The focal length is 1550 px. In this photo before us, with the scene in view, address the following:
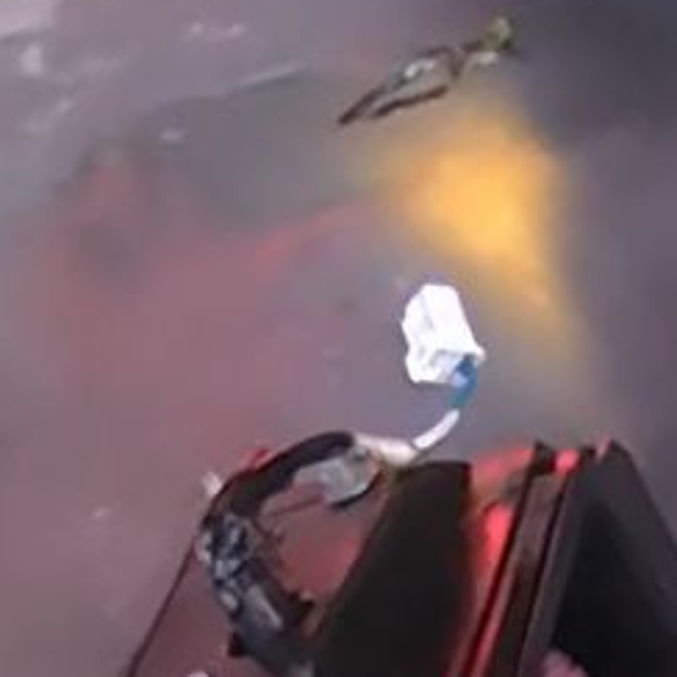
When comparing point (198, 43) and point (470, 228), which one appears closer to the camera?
point (470, 228)

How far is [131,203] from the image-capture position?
148.8 centimetres

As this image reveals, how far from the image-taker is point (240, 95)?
158.1 centimetres

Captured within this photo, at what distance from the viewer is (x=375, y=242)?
1.39 meters

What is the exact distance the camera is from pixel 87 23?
1689 millimetres

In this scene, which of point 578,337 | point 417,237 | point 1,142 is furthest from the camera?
point 1,142

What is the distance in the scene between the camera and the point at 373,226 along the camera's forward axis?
4.645 feet

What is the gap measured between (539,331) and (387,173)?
272 millimetres

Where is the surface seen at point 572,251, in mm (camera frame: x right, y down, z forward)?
(204, -76, 1345)

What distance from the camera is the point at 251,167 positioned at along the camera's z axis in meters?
1.49

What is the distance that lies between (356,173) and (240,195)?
11.1 cm

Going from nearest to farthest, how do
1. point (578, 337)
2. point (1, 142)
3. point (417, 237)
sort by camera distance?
1. point (578, 337)
2. point (417, 237)
3. point (1, 142)

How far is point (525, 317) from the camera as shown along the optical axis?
1.29 meters

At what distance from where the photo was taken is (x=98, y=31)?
1673 mm

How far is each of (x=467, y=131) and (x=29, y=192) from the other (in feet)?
1.39

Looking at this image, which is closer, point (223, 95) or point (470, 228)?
point (470, 228)

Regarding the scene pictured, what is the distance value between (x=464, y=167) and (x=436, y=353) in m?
1.10

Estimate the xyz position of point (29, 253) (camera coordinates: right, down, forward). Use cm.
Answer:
(-28.1, -7.7, 143.1)

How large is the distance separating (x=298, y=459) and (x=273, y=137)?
1.22 metres

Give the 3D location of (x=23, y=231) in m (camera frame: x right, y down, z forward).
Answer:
(-0.291, -0.098, 1.456)

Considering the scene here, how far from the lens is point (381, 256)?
1.39 m

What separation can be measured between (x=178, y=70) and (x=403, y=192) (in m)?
0.31
